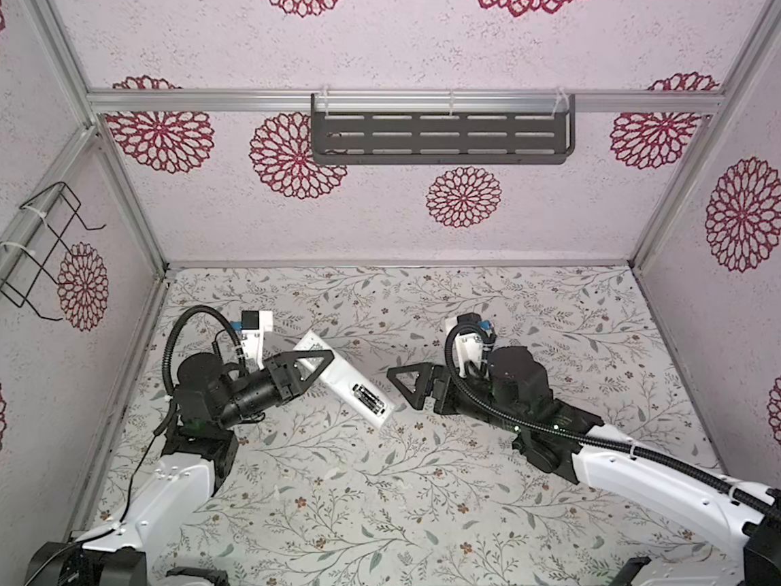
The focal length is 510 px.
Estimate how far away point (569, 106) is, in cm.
93.0
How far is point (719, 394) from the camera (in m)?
1.014
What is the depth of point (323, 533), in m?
0.841
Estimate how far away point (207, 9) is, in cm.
83.9
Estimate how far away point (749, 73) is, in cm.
89.3
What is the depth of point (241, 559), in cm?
81.3
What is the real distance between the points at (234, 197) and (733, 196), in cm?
101.2
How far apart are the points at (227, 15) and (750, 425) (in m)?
1.161
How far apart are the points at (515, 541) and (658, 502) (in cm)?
37.5
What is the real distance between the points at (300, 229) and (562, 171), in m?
0.604
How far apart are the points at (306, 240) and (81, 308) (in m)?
0.501
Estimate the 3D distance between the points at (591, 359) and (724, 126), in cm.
51.0
